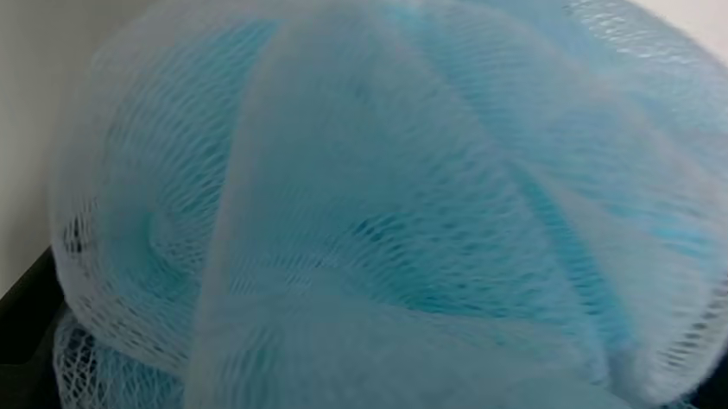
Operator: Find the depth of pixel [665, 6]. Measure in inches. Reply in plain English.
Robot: Seen from the camera, pixel [665, 6] lies at a depth of 7.5 inches.
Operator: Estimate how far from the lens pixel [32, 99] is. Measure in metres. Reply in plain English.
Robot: The camera is separated from pixel [32, 99] by 0.136 metres.
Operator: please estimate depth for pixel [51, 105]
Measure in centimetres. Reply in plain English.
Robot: Along the camera's viewing axis, pixel [51, 105] is 13.7 centimetres out.
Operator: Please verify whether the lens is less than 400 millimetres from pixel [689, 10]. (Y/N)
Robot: Y
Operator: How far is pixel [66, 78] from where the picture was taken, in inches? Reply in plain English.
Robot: In camera coordinates, pixel [66, 78] has a depth of 5.5 inches.
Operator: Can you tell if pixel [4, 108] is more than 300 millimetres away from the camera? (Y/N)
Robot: N
